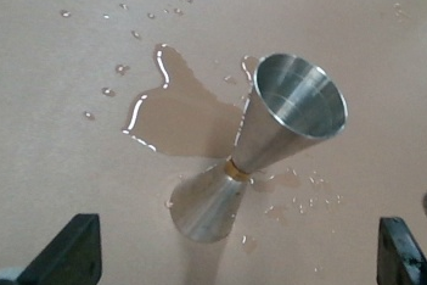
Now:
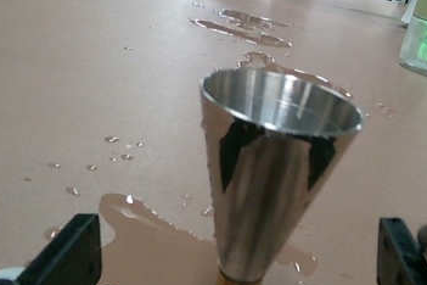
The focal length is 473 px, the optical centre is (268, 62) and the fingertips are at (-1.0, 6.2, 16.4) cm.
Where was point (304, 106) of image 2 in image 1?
[319, 90]
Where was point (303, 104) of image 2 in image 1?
[319, 88]
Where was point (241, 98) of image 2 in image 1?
[278, 70]
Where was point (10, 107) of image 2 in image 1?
out of view
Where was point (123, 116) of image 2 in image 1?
out of view
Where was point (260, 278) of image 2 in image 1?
[254, 171]
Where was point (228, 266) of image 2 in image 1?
[237, 153]
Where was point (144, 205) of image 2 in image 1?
[184, 60]
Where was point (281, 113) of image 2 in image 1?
[304, 89]
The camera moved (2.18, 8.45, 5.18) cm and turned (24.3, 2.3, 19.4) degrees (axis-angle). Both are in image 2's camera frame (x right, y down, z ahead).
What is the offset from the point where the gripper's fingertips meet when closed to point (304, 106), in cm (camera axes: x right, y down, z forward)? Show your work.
In image 1: (319, 90)
Lens distortion: small
Without the rotation = (319, 90) rotated by (-24.3, -2.3, -19.4) degrees = (349, 286)
Disparity in y = 286 − 106 = 180 px
Pixels from centre = 286 − 62 = 224 px
Depth = (focal length × move down − pixels from centre × move ahead) ÷ disparity = (473 × 8.45 − 224 × 5.18) ÷ 180 = (3996.85 − 1160.32) ÷ 180 = 2836.53 ÷ 180 = 15.8 cm
Right of the camera = (x − centre x) × depth ÷ focal length = (304 − 268) × 15.8 ÷ 473 = 1.2 cm
Down from the camera = (y − centre y) × depth ÷ focal length = (106 − 62) × 15.8 ÷ 473 = 1.5 cm
Offset = (right, down, depth) − fingertips = (1.2, 1.5, 15.8) − (-1.0, 6.2, 16.4) = (2.2, -4.7, -0.6) cm
Between the fingers? no
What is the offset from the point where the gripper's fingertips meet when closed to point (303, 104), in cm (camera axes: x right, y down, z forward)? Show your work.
In image 1: (319, 88)
Lens distortion: small
Without the rotation = (319, 88) rotated by (-24.3, -2.3, -19.4) degrees = (348, 284)
Disparity in y = 284 − 104 = 180 px
Pixels from centre = 284 − 62 = 222 px
Depth = (focal length × move down − pixels from centre × move ahead) ÷ disparity = (473 × 8.45 − 222 × 5.18) ÷ 180 = (3996.85 − 1149.96) ÷ 180 = 2846.89 ÷ 180 = 15.8 cm
Right of the camera = (x − centre x) × depth ÷ focal length = (303 − 268) × 15.8 ÷ 473 = 1.2 cm
Down from the camera = (y − centre y) × depth ÷ focal length = (104 − 62) × 15.8 ÷ 473 = 1.4 cm
Offset = (right, down, depth) − fingertips = (1.2, 1.4, 15.8) − (-1.0, 6.2, 16.4) = (2.2, -4.8, -0.6) cm
Between the fingers? no
